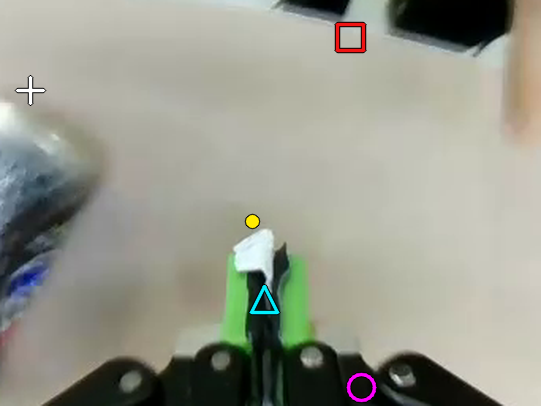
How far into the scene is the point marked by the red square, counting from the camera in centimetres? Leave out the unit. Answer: 19.6
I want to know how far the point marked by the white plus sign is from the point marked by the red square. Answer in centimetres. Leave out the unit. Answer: 11.6
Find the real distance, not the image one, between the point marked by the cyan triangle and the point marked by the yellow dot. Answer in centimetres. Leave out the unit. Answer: 6.7
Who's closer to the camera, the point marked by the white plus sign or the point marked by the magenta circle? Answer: point marked by the magenta circle
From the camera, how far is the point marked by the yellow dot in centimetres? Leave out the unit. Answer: 19.8
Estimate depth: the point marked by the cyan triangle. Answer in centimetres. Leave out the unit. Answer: 13.3
